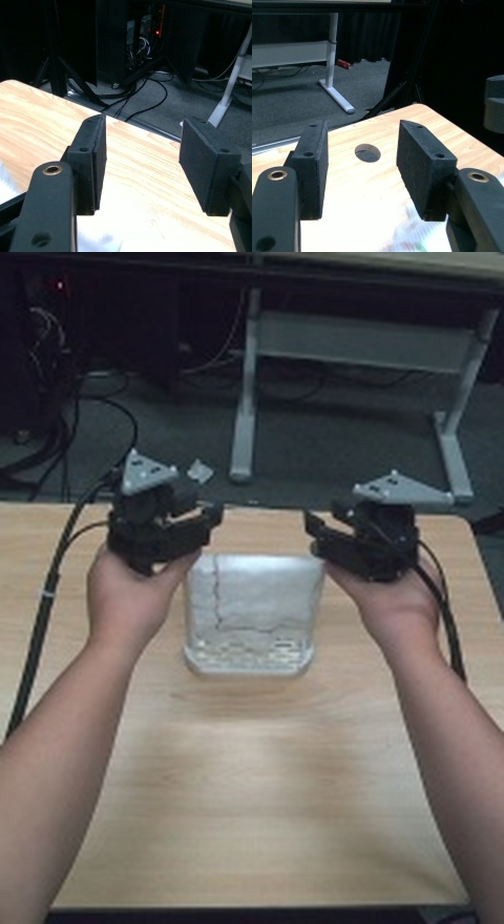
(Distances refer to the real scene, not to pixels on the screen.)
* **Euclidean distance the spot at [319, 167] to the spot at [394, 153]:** 38.5 centimeters.
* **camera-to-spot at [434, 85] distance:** 151.9 centimeters.
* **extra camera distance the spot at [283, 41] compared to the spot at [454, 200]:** 168.8 centimeters.
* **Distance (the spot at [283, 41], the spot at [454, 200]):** 199.4 centimeters.
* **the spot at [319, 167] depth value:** 7.4 centimeters.
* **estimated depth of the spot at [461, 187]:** 6.9 centimeters.
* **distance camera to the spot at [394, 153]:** 45.4 centimeters.
